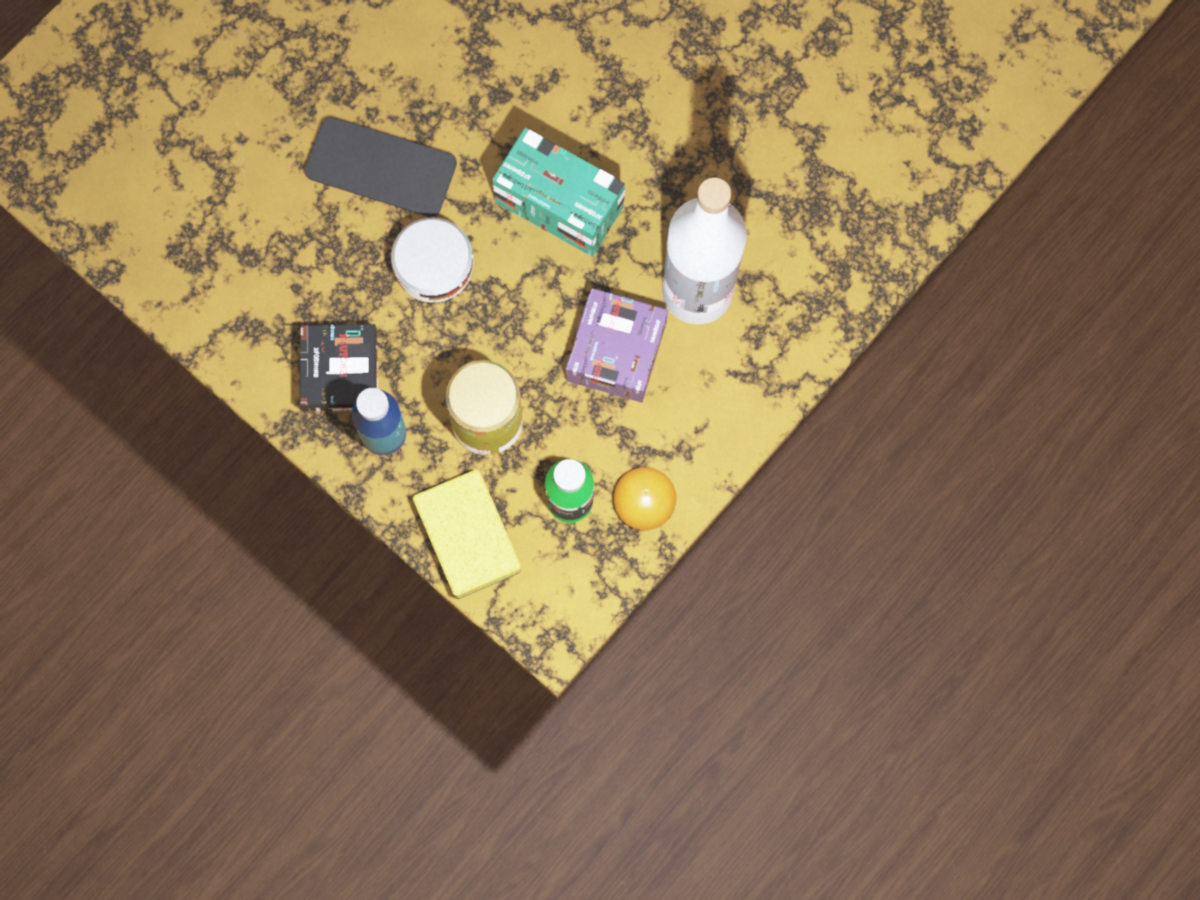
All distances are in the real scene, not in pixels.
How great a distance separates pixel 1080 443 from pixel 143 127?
1333mm

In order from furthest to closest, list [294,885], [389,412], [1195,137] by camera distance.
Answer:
[1195,137] → [294,885] → [389,412]

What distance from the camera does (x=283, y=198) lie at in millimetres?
2338

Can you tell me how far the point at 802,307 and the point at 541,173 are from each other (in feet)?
1.021

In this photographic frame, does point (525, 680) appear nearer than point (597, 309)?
No

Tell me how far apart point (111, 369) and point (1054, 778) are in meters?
1.372

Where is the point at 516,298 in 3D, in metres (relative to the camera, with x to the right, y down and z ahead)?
(-0.089, -0.161, 2.315)

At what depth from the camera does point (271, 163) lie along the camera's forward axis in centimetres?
234.7

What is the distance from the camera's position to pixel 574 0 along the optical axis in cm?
239.3

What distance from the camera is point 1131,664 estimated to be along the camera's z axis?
9.461 feet

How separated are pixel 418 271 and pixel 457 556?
0.305 metres

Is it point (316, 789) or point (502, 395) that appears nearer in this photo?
point (502, 395)

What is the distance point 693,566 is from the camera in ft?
9.542

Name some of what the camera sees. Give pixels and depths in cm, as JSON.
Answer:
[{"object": "bottle", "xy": [379, 422], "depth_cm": 217.2}, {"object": "phone", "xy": [380, 166], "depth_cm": 233.9}]

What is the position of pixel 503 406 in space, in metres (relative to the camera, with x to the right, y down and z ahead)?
(-0.096, -0.043, 2.175)

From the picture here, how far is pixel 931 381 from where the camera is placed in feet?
9.740

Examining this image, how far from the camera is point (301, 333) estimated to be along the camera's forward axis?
2.275 m

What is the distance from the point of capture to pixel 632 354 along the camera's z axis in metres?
2.250
